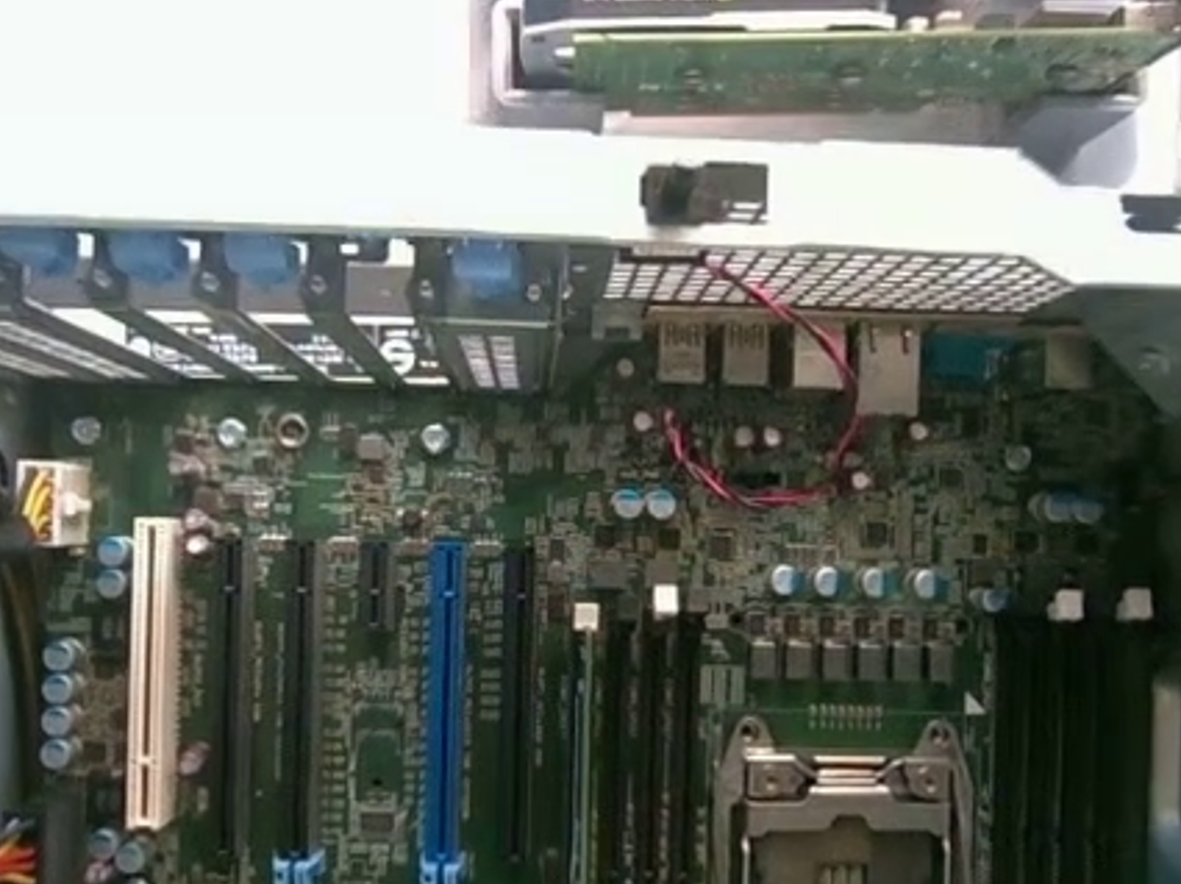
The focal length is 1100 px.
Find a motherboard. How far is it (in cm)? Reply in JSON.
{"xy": [418, 674], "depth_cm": 31.9}
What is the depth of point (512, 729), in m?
0.317
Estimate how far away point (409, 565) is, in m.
0.320
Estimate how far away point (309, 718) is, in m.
0.309
